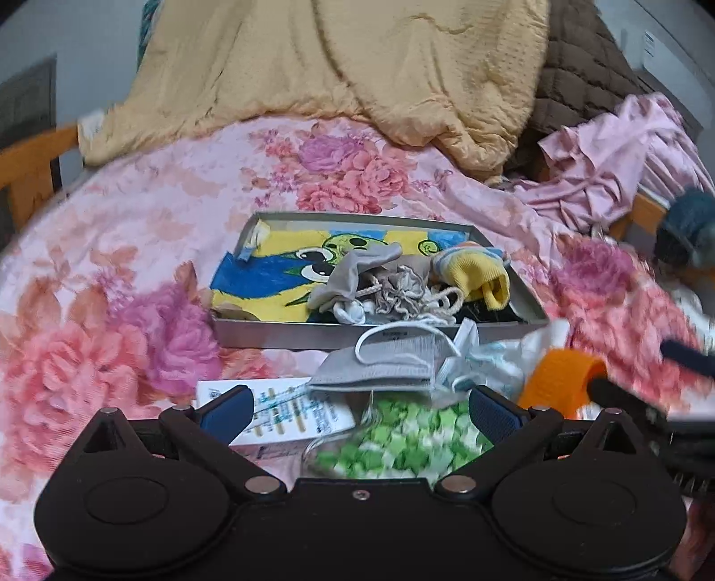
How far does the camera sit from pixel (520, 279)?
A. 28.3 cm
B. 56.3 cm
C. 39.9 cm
C

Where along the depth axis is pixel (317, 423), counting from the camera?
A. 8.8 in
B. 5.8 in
A

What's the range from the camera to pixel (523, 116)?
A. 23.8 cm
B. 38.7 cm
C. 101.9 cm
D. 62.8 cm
D

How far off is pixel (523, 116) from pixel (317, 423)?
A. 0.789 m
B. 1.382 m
A

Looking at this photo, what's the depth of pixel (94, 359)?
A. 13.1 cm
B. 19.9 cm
B

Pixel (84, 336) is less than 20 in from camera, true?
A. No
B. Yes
B

